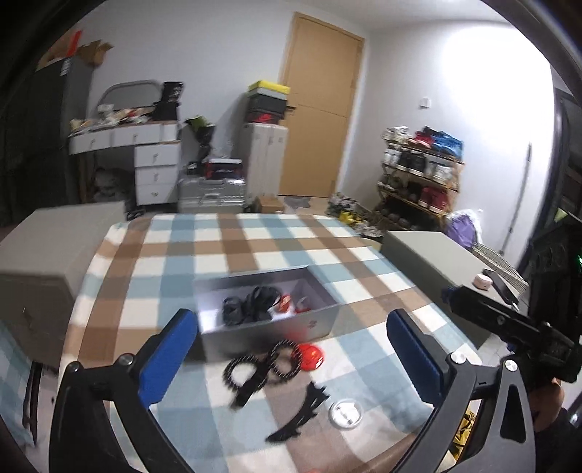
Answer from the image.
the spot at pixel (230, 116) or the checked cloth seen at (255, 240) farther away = The spot at pixel (230, 116).
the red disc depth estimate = 27 centimeters.
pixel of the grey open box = (313, 322)
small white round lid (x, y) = (346, 413)
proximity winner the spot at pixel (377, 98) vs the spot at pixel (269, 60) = The spot at pixel (269, 60).
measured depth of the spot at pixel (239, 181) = 145 centimeters.
